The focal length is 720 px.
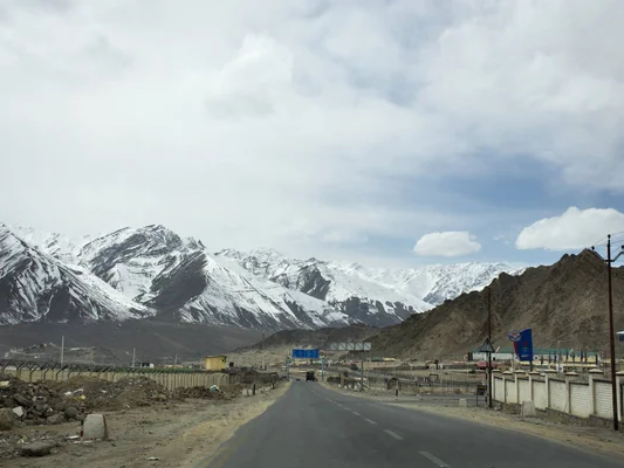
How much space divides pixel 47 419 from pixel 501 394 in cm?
3015

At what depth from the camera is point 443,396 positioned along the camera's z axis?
75156 millimetres

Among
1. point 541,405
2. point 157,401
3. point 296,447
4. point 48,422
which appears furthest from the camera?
point 157,401

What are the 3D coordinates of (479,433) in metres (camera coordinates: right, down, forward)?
(5.68, 6.77, 24.40)

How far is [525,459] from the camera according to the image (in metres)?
17.2

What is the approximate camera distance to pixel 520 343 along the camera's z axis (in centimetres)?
5619

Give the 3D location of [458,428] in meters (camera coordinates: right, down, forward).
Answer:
(5.37, 7.15, 26.40)

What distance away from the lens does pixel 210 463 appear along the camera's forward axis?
55.1 feet

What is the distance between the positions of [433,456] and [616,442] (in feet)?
32.4

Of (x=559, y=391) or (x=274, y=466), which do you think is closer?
(x=274, y=466)

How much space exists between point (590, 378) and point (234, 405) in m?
34.0

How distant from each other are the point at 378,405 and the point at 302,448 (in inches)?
1215

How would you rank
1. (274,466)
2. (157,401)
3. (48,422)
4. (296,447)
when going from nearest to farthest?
(274,466) < (296,447) < (48,422) < (157,401)

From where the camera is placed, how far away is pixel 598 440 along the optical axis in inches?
968

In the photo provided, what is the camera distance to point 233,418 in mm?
38539

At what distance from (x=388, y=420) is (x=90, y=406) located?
2390cm

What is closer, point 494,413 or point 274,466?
point 274,466

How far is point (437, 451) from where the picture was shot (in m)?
18.5

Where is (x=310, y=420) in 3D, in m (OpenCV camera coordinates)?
(-0.05, 8.27, 32.04)

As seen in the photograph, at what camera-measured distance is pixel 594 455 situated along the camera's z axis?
728 inches

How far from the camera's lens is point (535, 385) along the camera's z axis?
140 feet

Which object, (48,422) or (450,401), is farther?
(450,401)

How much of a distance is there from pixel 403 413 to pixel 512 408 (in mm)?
11657
